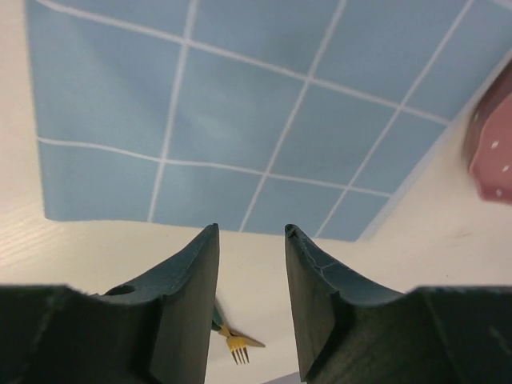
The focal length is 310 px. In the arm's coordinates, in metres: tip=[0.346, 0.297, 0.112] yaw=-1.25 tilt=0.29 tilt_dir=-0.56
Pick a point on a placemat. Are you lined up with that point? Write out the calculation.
Placemat: at (240, 120)
Spot straight below the gripper: (221, 128)
Error right in the image ≈ 0.013 m
Error up in the image ≈ 0.005 m
Image right, in the arm's axes = (cos(yaw), sin(yaw)) = (cos(-1.25), sin(-1.25)) = (0.315, -0.949)
Image up, in the arm's axes = (-sin(yaw), cos(yaw)) = (0.949, 0.315)
Move = error right * image right + error up * image up = 0.013 * (0.315, -0.949) + 0.005 * (0.949, 0.315) = (0.009, -0.011) m
New position = tip + move = (0.346, 0.297) + (0.009, -0.011) = (0.355, 0.286) m
Length of the move = sqrt(0.009^2 + (-0.011)^2) = 0.014 m
Lined up (within 0.02 m)? 0.014 < 0.02, so yes
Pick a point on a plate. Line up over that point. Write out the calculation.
Plate: at (492, 152)
Spot straight below the gripper: (221, 128)
Error right in the image ≈ 0.244 m
Error up in the image ≈ -0.044 m
Image right, in the arm's axes = (cos(yaw), sin(yaw)) = (cos(-1.25), sin(-1.25)) = (0.315, -0.949)
Image up, in the arm's axes = (-sin(yaw), cos(yaw)) = (0.949, 0.315)
Move = error right * image right + error up * image up = 0.244 * (0.315, -0.949) + (-0.044) * (0.949, 0.315) = (0.035, -0.245) m
New position = tip + move = (0.346, 0.297) + (0.035, -0.245) = (0.381, 0.052) m
Length of the move = sqrt(0.035^2 + (-0.245)^2) = 0.247 m
Lined up before the move (within 0.02 m)? 0.247 >= 0.02, so no
